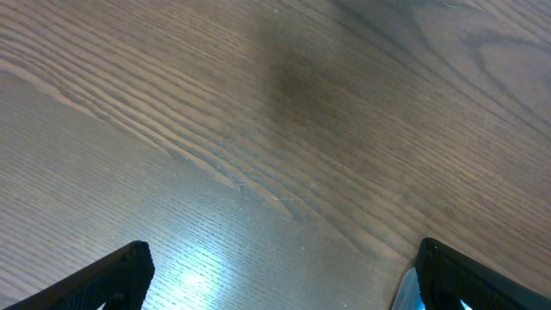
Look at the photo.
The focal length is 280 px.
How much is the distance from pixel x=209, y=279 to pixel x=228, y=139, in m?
About 0.143 metres, straight-line.
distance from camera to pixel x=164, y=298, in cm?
Its depth is about 27.7 centimetres.
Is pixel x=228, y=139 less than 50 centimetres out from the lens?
Yep.
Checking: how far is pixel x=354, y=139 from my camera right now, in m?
About 0.292 metres from the camera.
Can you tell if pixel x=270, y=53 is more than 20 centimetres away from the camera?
Yep.
